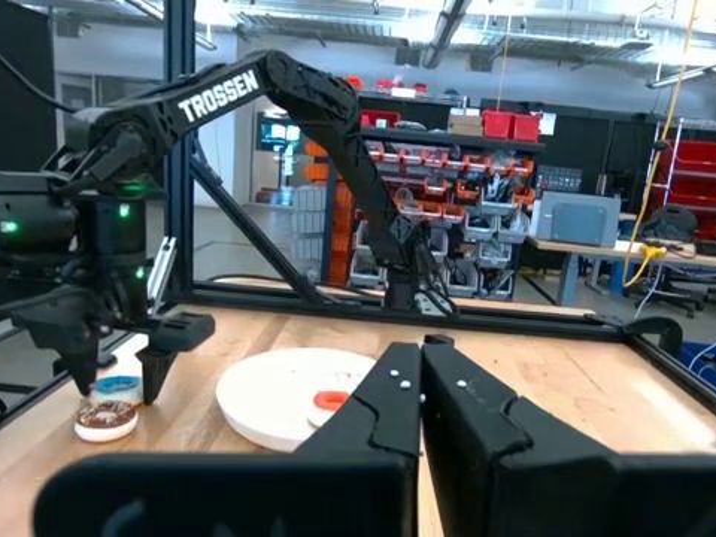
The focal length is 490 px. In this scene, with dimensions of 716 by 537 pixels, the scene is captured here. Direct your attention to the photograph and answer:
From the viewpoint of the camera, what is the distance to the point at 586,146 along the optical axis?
14.022 ft

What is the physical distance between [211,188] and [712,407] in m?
0.731

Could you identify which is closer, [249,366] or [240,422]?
[240,422]

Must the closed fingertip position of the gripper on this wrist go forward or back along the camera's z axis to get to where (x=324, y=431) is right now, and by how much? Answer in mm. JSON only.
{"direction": "back", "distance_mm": 45}

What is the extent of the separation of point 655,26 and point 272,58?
529.8 cm

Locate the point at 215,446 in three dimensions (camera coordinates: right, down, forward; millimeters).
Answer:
(-123, 155, 418)

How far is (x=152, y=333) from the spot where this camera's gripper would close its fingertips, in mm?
387

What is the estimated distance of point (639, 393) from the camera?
1.904 feet

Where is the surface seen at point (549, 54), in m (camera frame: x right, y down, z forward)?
(1.896, -2.115, 4.697)

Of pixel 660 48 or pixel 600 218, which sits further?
pixel 660 48

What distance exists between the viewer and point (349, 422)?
6.5cm

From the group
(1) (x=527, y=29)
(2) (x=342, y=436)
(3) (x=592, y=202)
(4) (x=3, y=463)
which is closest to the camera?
(2) (x=342, y=436)

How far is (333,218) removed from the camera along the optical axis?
2.820 m

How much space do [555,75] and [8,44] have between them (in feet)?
14.594

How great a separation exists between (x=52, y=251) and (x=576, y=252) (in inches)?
86.28

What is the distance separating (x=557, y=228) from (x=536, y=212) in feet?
0.423

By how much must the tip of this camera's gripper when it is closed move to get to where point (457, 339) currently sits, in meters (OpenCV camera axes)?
(0.135, 0.087, 0.608)

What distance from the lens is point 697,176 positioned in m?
3.483

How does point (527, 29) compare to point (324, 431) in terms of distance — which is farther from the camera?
point (527, 29)

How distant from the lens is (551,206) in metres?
2.310

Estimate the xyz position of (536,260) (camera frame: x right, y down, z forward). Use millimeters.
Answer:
(1066, -48, 2850)

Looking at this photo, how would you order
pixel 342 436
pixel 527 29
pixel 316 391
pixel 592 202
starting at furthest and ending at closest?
1. pixel 527 29
2. pixel 592 202
3. pixel 316 391
4. pixel 342 436

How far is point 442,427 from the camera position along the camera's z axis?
0.266 ft

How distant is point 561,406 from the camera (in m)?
0.536

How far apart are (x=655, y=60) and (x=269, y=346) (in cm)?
538.5

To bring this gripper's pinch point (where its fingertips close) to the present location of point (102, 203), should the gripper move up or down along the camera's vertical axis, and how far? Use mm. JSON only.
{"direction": "up", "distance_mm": 74}

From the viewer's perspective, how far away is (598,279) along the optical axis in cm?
380.9
